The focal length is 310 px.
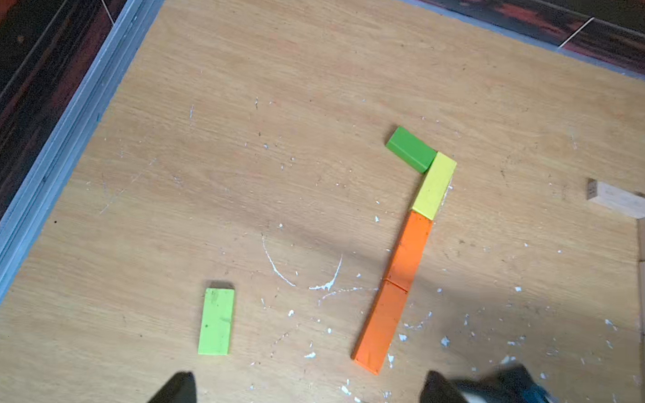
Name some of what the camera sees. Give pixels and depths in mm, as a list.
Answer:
- orange planks [407, 254]: 367 mm

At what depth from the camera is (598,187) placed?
0.447m

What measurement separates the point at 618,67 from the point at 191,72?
27.51 inches

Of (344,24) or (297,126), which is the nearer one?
(297,126)

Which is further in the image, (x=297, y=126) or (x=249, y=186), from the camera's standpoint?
(x=297, y=126)

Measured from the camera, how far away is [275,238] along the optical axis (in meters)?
0.354

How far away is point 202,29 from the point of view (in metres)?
0.431

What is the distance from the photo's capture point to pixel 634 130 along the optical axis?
0.516m

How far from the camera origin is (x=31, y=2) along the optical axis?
31.3cm

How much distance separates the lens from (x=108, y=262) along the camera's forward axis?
311 mm

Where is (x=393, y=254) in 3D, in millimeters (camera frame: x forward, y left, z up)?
(369, -83, -59)

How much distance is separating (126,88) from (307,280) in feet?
1.064

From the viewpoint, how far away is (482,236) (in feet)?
1.331

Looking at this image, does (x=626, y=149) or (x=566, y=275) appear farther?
(x=626, y=149)

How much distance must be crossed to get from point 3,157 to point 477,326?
0.569 meters

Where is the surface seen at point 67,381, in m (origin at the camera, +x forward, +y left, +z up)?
(0.271, 0.247, -0.163)

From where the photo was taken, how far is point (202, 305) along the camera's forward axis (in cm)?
31.5

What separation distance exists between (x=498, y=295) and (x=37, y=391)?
1.646ft
